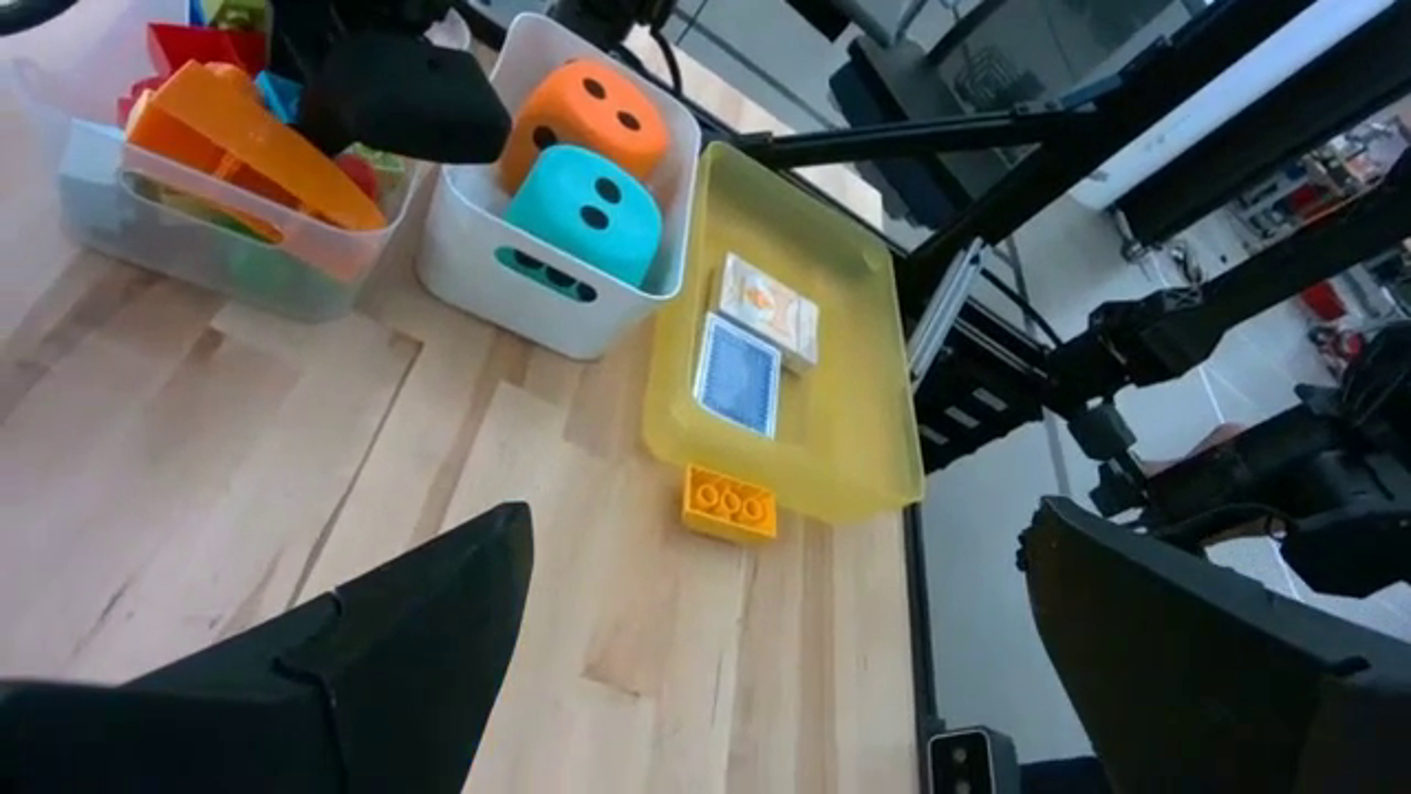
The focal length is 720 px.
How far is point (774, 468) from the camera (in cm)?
43.4
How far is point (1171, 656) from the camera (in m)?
0.07
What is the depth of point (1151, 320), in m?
0.72
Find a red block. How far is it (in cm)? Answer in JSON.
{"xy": [179, 43], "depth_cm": 34.5}
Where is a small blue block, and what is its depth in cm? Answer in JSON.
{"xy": [580, 206], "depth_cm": 38.7}
